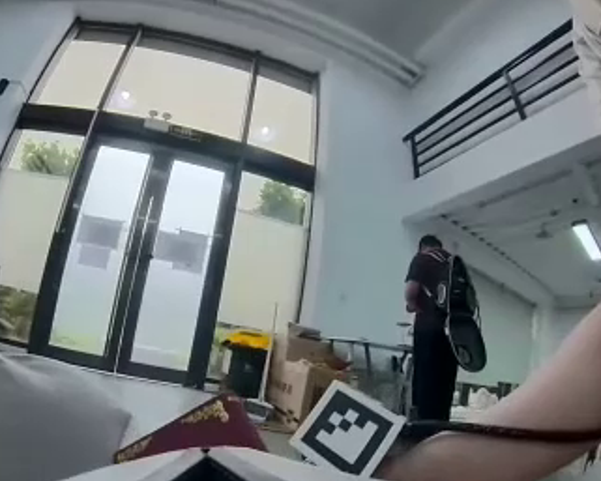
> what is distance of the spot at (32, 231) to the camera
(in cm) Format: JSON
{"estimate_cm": 208}
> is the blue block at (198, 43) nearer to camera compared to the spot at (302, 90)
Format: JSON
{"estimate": null}
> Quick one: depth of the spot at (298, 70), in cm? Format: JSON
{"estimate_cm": 439}
